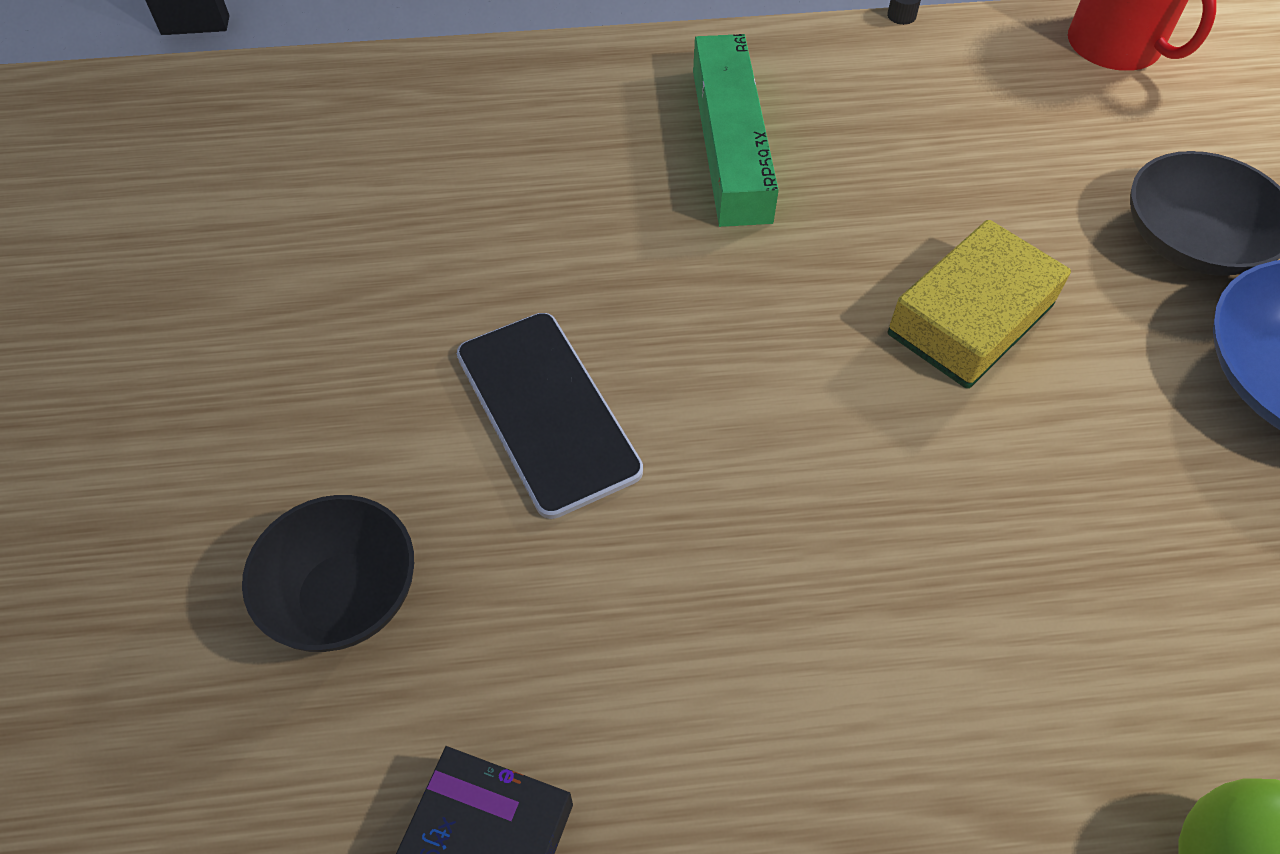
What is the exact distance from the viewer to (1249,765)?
1.859 feet

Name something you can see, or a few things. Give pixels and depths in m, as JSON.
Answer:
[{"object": "box", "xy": [734, 132], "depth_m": 0.796}]

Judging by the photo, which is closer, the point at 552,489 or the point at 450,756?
the point at 450,756

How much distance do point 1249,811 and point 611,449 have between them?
0.398m

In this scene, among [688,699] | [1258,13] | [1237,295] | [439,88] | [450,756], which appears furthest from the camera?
[1258,13]

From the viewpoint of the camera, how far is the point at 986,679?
1.946ft

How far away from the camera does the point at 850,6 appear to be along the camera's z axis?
1959mm

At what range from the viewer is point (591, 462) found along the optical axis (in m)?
0.664

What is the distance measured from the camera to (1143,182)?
78.4 cm

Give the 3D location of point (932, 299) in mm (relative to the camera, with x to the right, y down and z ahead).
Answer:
(201, -88, 700)

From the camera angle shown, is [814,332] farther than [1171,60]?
No

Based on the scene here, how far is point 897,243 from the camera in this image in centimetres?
78.2

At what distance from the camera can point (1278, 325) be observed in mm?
730

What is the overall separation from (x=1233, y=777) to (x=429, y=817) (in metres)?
0.438

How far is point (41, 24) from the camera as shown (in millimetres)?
1926

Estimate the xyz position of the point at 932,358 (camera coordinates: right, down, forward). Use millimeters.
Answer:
(205, -48, 714)

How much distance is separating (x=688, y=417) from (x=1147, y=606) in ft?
1.010

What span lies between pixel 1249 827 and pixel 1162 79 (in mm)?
660
